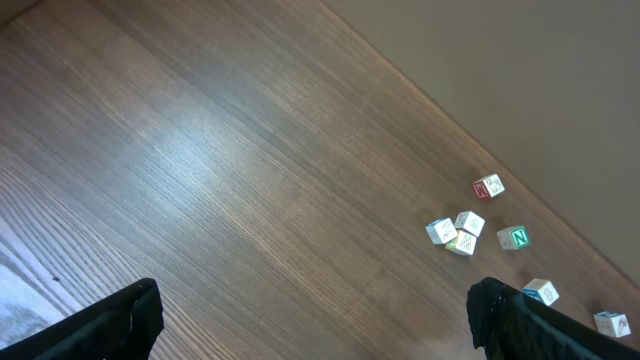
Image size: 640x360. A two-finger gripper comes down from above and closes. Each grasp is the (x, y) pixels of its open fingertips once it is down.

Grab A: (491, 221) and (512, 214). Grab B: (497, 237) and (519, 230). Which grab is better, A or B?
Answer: B

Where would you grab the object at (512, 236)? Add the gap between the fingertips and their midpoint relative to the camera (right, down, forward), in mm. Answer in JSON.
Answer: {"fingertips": [[495, 219], [524, 254]], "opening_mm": 75, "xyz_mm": [314, 94, 535]}

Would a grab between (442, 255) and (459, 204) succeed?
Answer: Yes

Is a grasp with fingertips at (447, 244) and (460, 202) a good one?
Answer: No

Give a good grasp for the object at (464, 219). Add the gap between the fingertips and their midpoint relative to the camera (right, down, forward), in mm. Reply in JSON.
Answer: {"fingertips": [[447, 214], [456, 262]], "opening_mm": 75, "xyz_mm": [207, 91, 514]}

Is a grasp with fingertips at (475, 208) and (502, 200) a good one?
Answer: No

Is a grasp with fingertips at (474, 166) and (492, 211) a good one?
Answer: Yes

